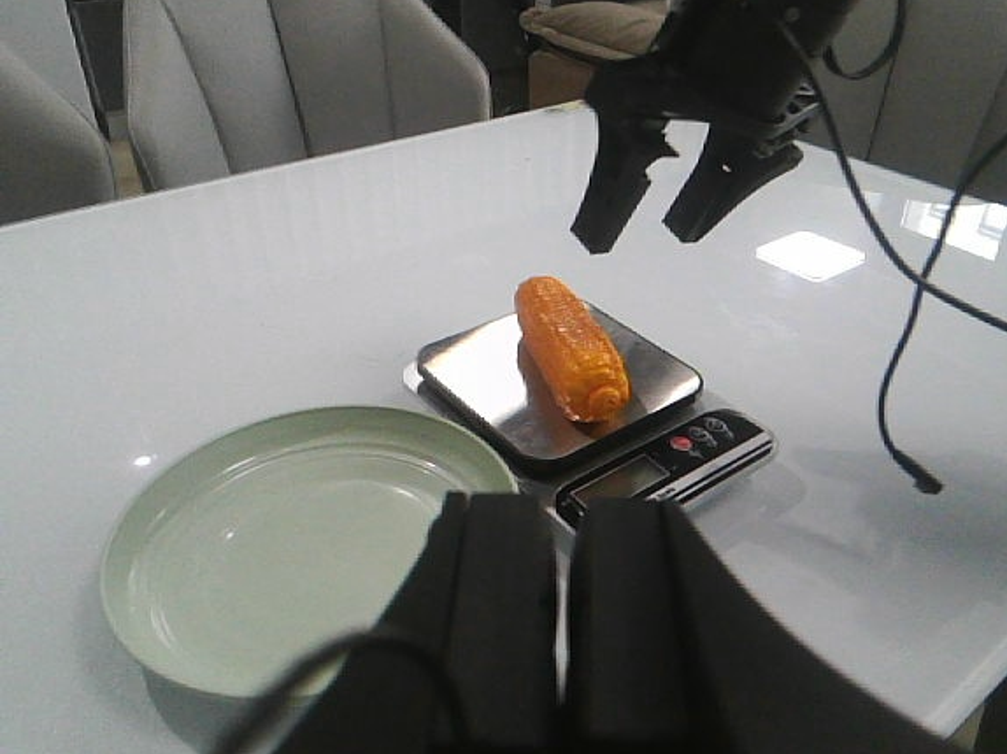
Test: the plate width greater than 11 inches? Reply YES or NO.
NO
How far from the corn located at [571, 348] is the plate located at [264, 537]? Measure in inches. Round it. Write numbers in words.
Seven inches
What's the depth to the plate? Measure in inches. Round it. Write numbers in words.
Seventeen inches
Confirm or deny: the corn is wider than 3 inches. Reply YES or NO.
NO
